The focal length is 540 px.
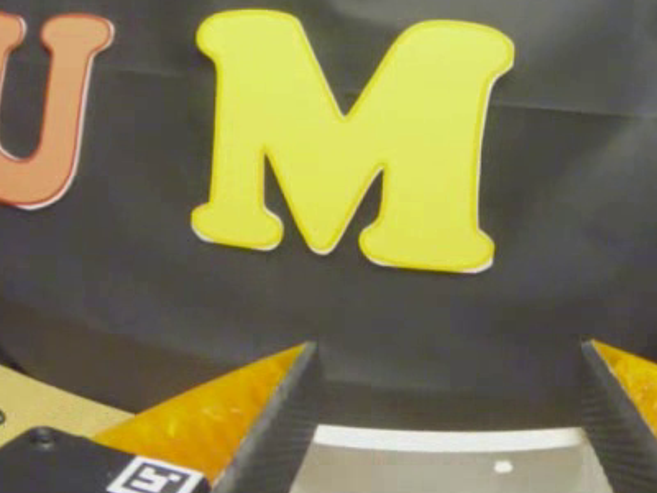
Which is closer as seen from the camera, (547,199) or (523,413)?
(547,199)

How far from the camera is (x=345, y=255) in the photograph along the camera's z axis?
0.597m

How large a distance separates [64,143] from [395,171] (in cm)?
43.1

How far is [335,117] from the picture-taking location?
1.788 ft

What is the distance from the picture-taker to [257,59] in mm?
543

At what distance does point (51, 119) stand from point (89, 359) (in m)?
0.378

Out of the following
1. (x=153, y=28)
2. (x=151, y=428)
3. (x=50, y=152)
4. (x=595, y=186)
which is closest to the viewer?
(x=151, y=428)

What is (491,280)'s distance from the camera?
1.850 feet

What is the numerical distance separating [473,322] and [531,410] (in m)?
0.163

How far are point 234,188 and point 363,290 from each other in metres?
0.197

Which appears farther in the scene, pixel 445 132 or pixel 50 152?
pixel 50 152

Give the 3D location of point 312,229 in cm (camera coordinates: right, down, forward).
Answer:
(-1.8, -2.1, 59.3)

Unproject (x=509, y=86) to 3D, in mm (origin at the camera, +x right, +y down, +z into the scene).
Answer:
(185, -185, 493)

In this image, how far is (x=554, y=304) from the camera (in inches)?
21.66

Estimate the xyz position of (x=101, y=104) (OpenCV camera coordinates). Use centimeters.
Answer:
(-29.5, -17.9, 59.6)

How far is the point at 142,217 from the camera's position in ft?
2.054

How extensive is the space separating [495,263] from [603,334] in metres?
0.165

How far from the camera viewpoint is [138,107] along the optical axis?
23.15 inches

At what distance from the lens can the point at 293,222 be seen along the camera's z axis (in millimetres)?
598

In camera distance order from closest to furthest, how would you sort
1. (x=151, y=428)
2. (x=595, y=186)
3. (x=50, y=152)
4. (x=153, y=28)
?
(x=151, y=428) → (x=595, y=186) → (x=153, y=28) → (x=50, y=152)

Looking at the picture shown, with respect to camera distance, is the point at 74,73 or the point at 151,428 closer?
the point at 151,428

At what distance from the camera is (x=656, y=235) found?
488mm

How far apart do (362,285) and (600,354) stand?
469 mm
